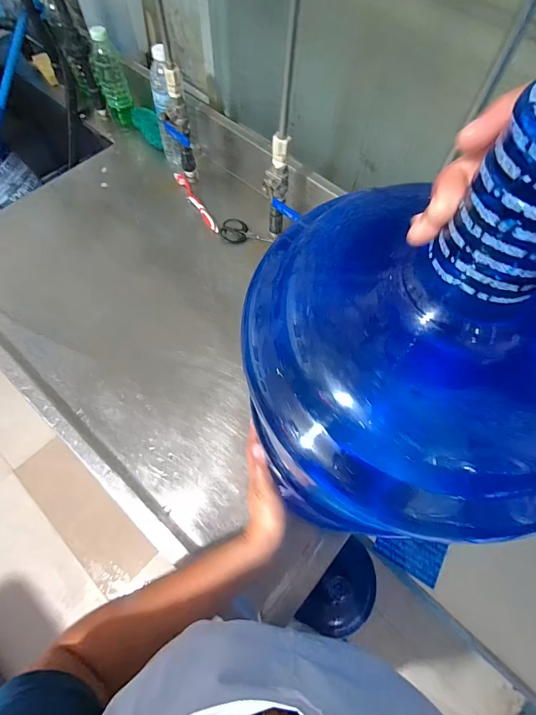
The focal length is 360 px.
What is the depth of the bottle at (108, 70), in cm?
79.1
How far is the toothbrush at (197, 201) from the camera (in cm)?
74.5
